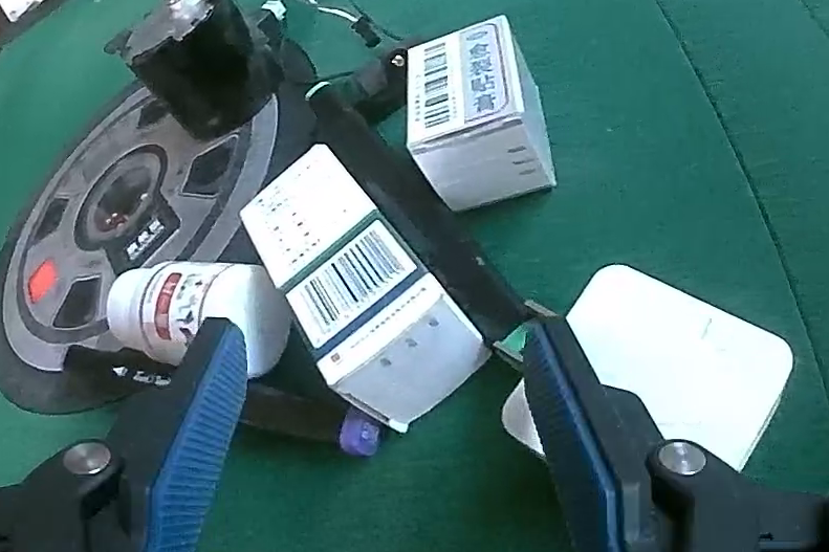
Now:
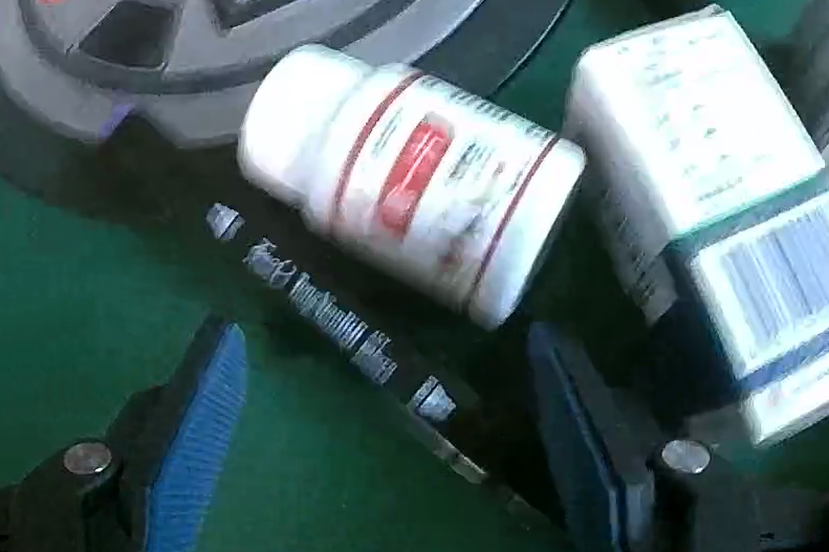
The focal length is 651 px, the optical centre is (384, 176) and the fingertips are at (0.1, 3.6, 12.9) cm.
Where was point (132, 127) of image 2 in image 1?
[74, 352]
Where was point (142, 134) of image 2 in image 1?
[79, 354]
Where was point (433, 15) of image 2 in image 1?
[225, 226]
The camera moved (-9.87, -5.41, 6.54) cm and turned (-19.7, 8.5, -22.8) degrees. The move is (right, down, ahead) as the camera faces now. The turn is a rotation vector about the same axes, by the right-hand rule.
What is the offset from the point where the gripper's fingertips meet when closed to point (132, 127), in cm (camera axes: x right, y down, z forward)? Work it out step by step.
In image 1: (74, 352)
Lens distortion: too large to triangulate
Depth by eye ≈ 14.6 cm
Right of the camera ≈ -6.0 cm
Down from the camera ≈ -1.2 cm
Offset = (right, down, depth) - fingertips = (-6.0, -1.2, 14.6) - (0.1, 3.6, 12.9) = (-6.1, -4.8, 1.7) cm
Between the fingers? no
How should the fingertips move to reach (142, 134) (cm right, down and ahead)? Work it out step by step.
In image 1: (79, 354)
Lens distortion: too large to triangulate
Depth by eye ≈ 14.5 cm
Right of the camera ≈ -5.7 cm
Down from the camera ≈ -1.0 cm
Offset = (right, down, depth) - fingertips = (-5.7, -1.0, 14.5) - (0.1, 3.6, 12.9) = (-5.8, -4.6, 1.6) cm
Between the fingers? no
